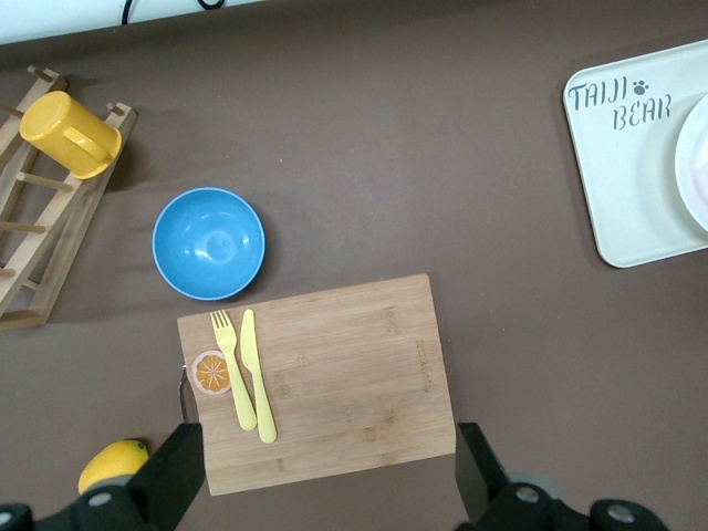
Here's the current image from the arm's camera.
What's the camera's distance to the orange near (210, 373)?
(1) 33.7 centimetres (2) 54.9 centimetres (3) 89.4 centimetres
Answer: 2
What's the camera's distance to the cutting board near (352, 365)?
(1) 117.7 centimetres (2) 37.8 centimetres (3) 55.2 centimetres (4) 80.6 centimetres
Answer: 3
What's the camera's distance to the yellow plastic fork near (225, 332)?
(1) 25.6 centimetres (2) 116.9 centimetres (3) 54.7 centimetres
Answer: 3
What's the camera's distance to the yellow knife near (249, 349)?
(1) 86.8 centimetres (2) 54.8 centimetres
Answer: 2
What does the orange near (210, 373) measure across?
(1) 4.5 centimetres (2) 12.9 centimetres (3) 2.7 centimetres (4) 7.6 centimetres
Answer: 1
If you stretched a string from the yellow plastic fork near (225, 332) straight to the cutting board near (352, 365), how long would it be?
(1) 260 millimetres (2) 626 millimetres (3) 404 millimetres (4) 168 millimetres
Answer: 4
